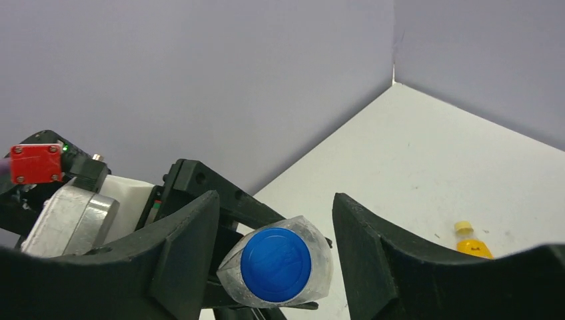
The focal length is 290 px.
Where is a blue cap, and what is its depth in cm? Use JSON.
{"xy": [275, 256], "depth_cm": 11.6}
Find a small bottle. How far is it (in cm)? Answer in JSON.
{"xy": [472, 246], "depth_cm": 52.9}
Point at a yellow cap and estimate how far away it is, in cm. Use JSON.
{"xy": [464, 227], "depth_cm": 57.1}
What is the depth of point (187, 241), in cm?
9.5
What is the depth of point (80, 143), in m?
0.476
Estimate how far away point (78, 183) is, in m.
0.141
